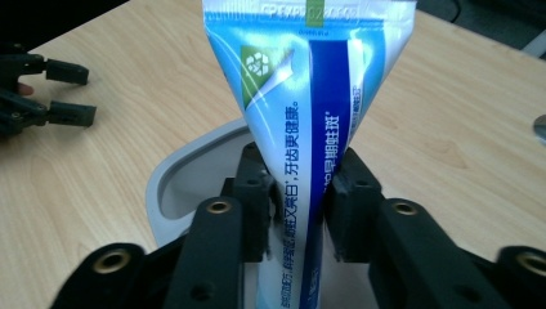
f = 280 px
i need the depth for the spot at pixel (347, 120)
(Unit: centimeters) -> 7.8
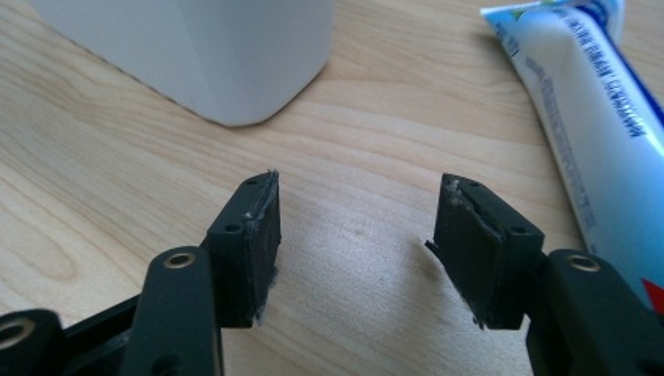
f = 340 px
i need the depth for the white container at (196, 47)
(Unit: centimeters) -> 10.3
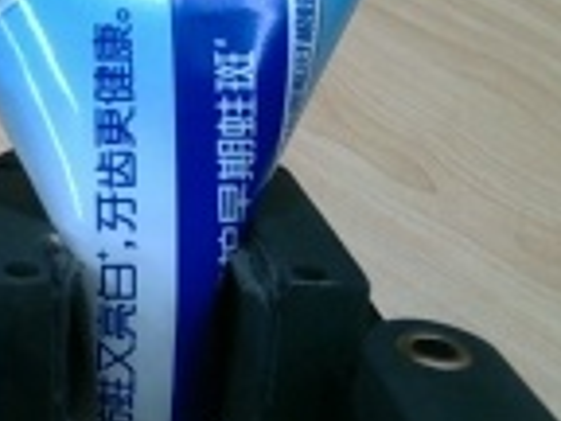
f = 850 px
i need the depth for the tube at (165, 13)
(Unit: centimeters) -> 8.0
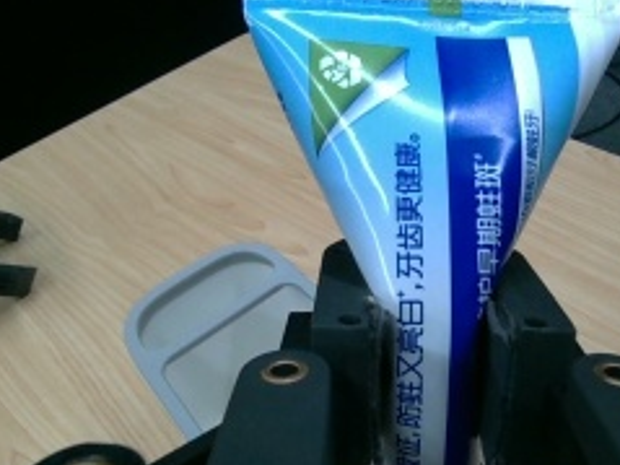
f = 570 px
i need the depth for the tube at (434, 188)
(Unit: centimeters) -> 8.1
